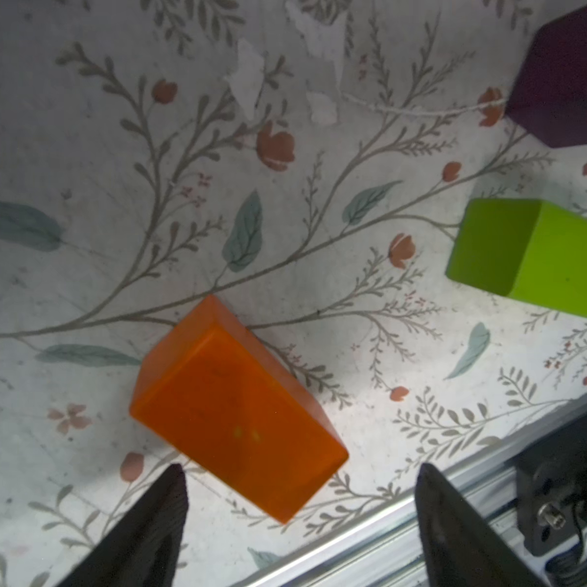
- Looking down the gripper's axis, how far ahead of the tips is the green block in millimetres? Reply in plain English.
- The green block: 35mm.
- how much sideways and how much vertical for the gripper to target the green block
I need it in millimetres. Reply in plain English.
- Move 74mm right and 52mm up.
